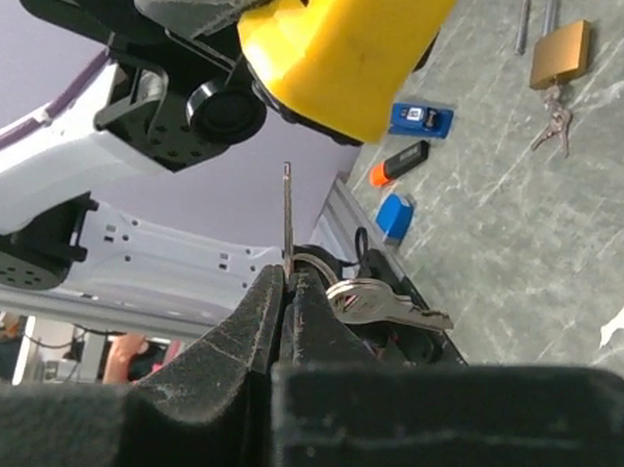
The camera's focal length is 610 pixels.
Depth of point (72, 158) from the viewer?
roughly 14.9 in

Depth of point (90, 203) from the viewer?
roughly 20.5 in

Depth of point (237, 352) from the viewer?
roughly 3.5 in

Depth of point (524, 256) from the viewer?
roughly 20.4 in

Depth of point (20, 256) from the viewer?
roughly 18.7 in

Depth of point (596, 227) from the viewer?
roughly 17.8 in

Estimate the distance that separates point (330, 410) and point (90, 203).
roughly 20.6 in

